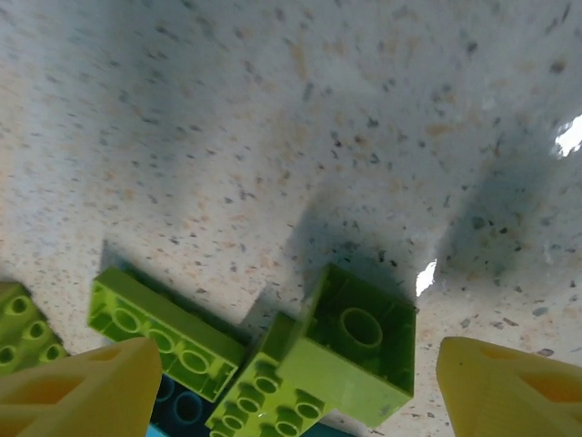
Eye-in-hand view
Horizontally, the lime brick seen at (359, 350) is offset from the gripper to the right.
